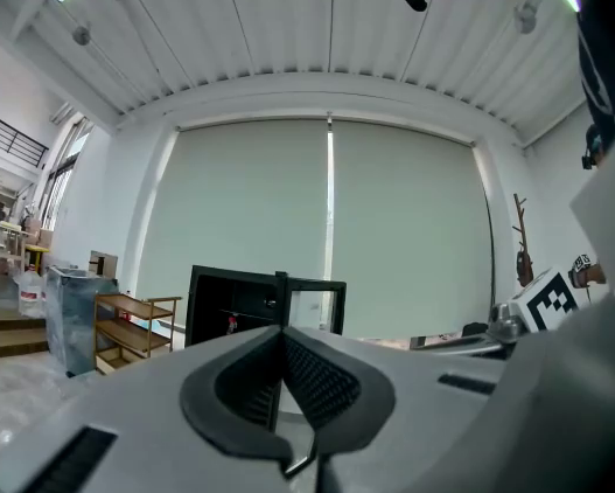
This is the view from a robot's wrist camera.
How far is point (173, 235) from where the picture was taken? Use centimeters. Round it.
134 centimeters
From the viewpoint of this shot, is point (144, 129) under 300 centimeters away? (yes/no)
Yes
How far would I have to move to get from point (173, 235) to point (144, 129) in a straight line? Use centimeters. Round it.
152 centimeters
